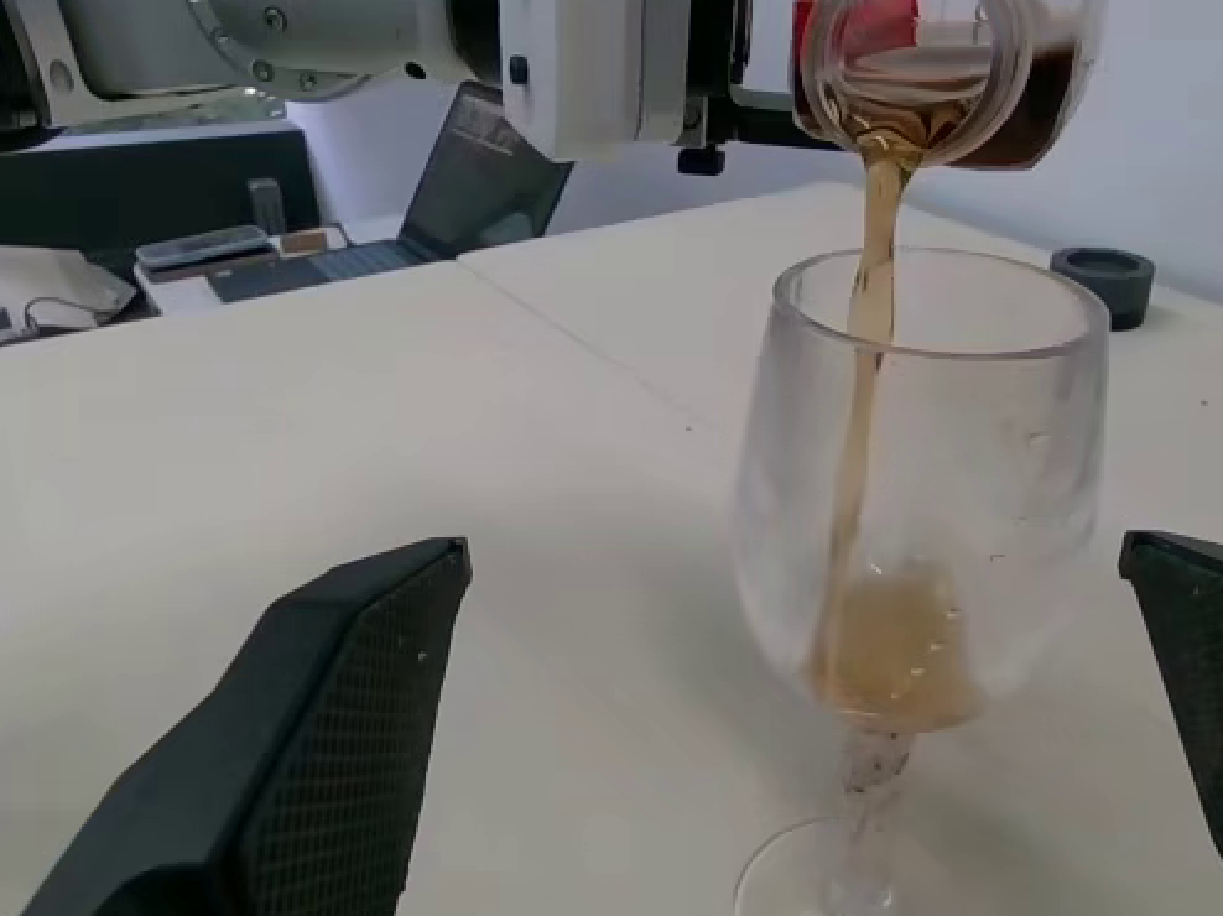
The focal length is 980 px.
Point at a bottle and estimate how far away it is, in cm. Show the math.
Location: (946, 28)
Edges: (796, 23), (1096, 55)
Size in the image = √((1096 - 796)² + (55 - 23)²) = 302 px
Actual size ≈ 5.5 cm
Depth = focal length × actual size / size in the image = 980 × 5.5 / 302 = 17.8 cm
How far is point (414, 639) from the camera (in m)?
0.086
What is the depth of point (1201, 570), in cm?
8.9
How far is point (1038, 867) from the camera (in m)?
0.275
